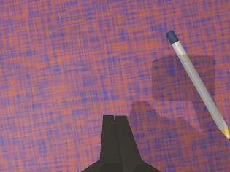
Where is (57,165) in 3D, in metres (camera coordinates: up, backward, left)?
(-0.077, -0.169, 0.056)

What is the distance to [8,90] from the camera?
0.556 ft

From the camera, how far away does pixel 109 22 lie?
18.2 cm

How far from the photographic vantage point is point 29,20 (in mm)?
176

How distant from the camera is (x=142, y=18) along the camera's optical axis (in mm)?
186

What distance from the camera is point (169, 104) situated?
0.600 feet

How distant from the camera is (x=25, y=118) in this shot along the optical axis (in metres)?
0.169

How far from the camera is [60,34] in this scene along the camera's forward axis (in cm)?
17.8

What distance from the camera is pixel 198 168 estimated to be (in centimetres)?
18.2

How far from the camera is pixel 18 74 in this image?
0.171m
